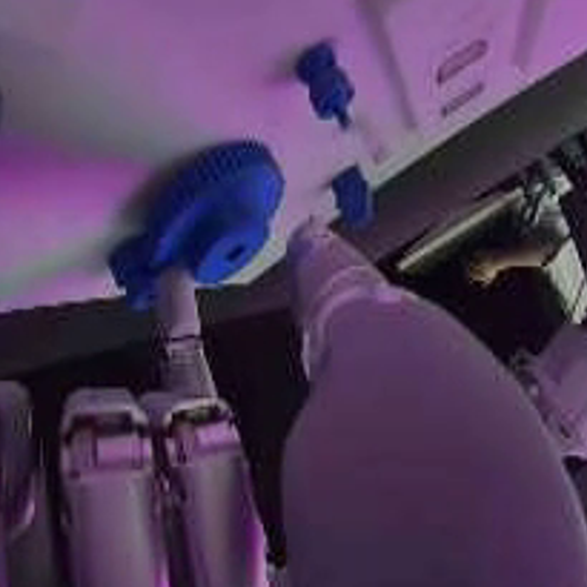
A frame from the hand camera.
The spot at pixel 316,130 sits 16.0 cm from the camera.
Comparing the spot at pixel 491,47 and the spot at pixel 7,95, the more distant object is the spot at pixel 491,47.
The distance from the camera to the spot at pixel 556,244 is 148.5 cm.
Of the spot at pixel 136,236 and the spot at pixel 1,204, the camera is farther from the spot at pixel 136,236.
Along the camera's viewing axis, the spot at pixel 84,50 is 7.2 cm out.
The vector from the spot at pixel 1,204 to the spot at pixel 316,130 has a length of 12.0 cm.
